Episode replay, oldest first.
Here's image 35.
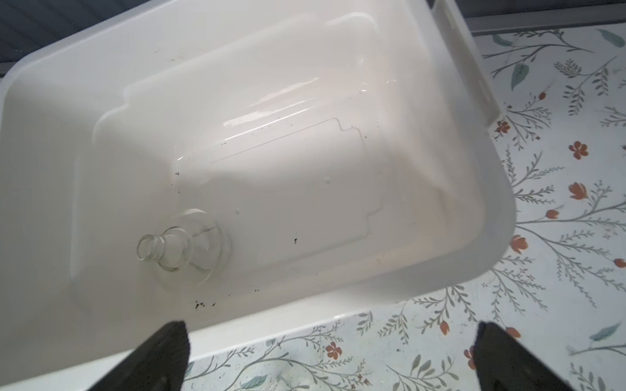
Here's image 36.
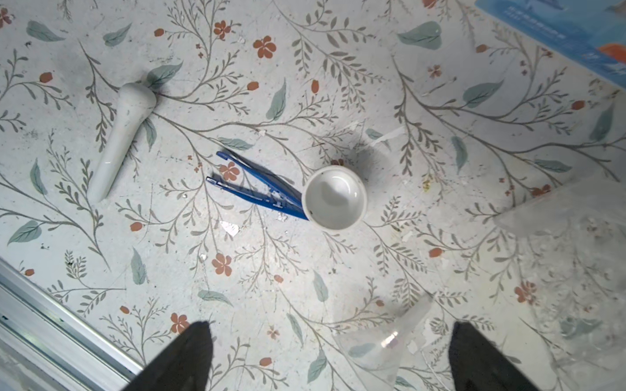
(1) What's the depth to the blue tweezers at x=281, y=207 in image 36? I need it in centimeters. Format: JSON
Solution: {"result_cm": 23.8}
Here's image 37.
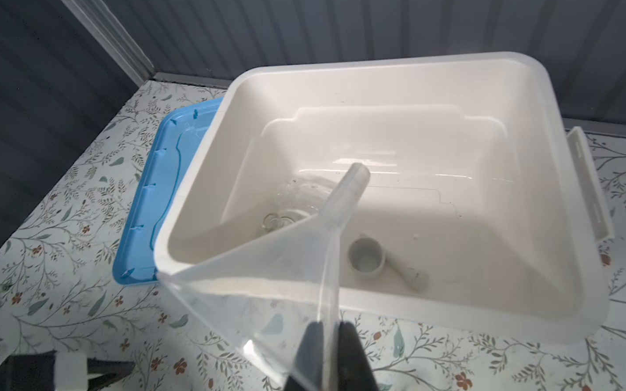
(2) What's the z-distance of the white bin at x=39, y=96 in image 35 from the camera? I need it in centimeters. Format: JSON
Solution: {"result_cm": 26.3}
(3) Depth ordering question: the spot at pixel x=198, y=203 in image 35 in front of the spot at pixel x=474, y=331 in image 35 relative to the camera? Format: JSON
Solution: {"result": false}
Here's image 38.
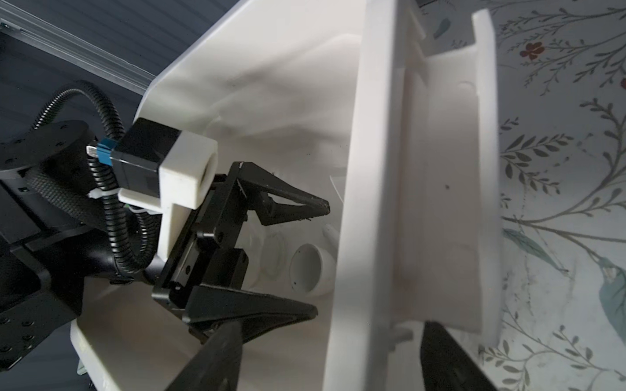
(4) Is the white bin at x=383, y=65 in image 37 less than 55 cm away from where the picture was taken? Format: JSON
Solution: {"result": true}
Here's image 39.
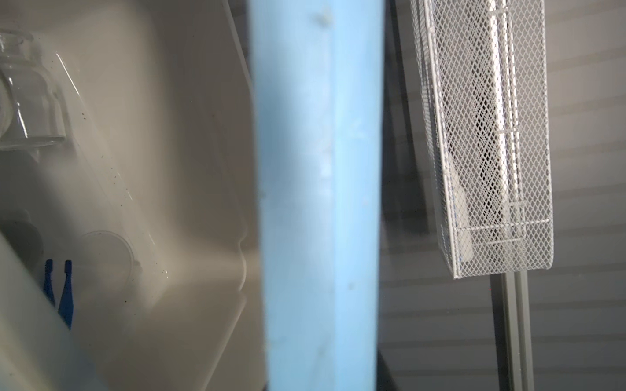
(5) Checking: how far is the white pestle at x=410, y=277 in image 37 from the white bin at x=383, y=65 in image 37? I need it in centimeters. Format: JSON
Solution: {"result_cm": 23.4}
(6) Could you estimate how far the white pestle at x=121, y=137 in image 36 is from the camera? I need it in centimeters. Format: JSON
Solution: {"result_cm": 23.3}
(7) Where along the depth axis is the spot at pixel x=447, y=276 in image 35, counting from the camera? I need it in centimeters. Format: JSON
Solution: {"result_cm": 13.2}
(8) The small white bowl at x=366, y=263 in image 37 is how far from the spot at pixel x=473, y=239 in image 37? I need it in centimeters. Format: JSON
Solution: {"result_cm": 13.9}
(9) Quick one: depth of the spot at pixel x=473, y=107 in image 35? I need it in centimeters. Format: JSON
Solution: {"result_cm": 14.0}
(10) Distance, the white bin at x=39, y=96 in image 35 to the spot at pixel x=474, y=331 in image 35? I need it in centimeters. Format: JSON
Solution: {"result_cm": 42.8}
